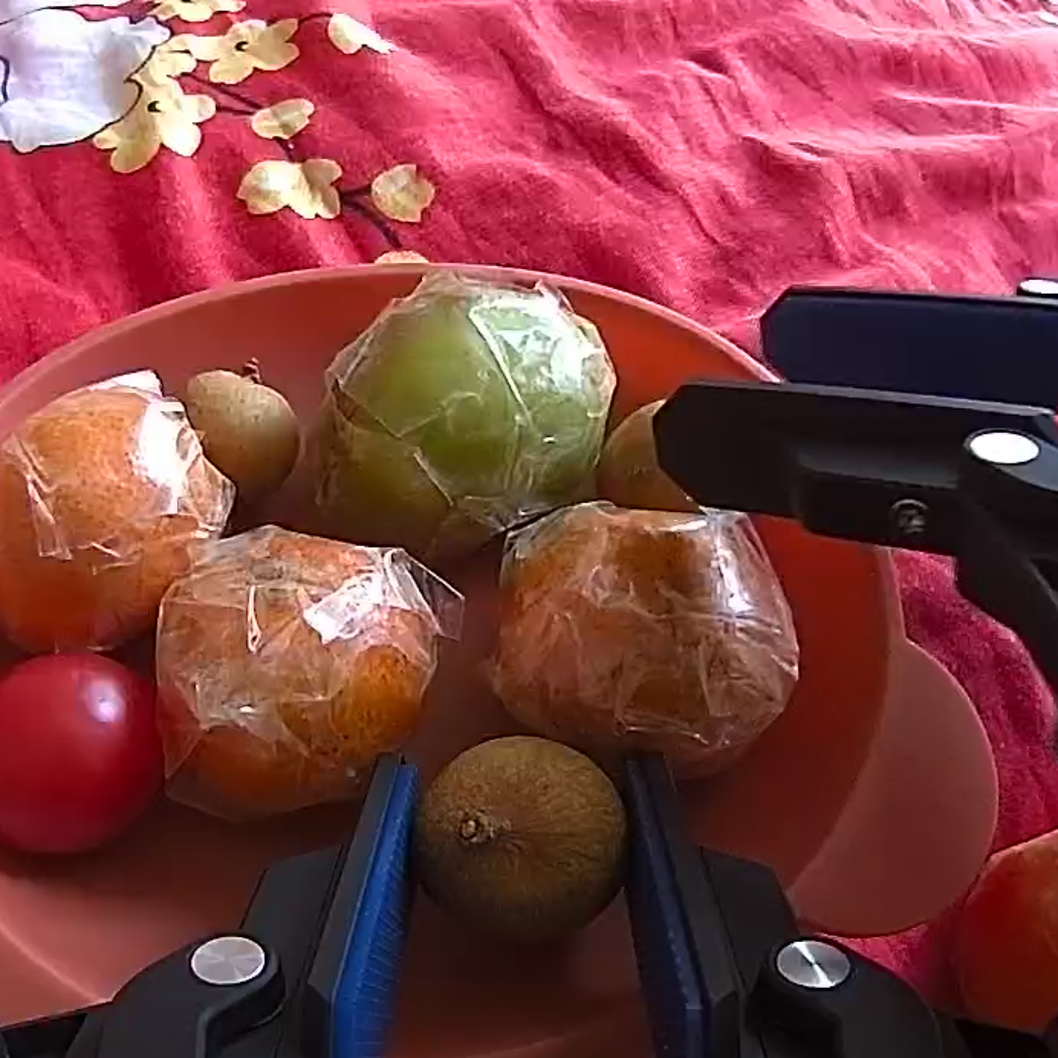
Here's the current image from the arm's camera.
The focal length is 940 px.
If paint floods the photo upward from the bottom, does the plastic-wrapped green fruit at x=468, y=408 stay clear of it longer than the red tomato at x=60, y=740?
yes
The red tomato at x=60, y=740 never gets reached by a sideways scan starting at the image centre if the scan goes which way, right or left?
right
Looking through the camera, which side of the red tomato at x=60, y=740 does the plastic-wrapped green fruit at x=468, y=408 sit on, right or left?
right
With image rows numbered from the top starting at zero, is the row number of the plastic-wrapped green fruit at x=468, y=408 smaller than that of the red tomato at x=60, y=740?
yes
